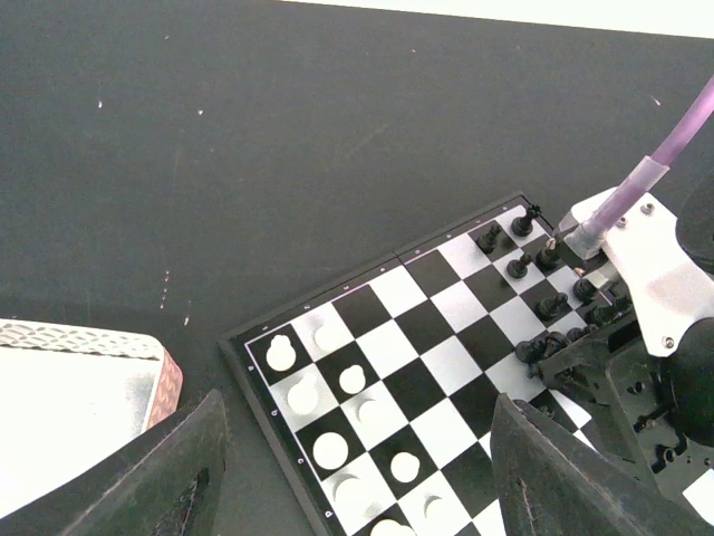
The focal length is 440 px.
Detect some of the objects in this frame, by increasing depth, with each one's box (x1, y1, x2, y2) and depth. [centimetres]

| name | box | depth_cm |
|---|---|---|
| white chess piece | [335, 477, 374, 516] | 24.2 |
| white chess piece | [424, 497, 454, 524] | 24.5 |
| white chess piece | [313, 432, 348, 470] | 25.1 |
| white chess piece | [390, 452, 421, 482] | 25.3 |
| white chess piece | [287, 374, 319, 415] | 26.0 |
| white chess piece | [357, 400, 383, 425] | 26.6 |
| white chess piece | [267, 335, 296, 372] | 26.9 |
| white chess piece | [339, 365, 366, 394] | 27.2 |
| black and white chessboard | [222, 197, 597, 536] | 27.7 |
| white chess piece | [313, 324, 340, 352] | 28.6 |
| black chess piece | [536, 293, 568, 320] | 31.8 |
| black chess piece | [506, 253, 532, 279] | 33.1 |
| black chess piece | [476, 223, 502, 253] | 34.1 |

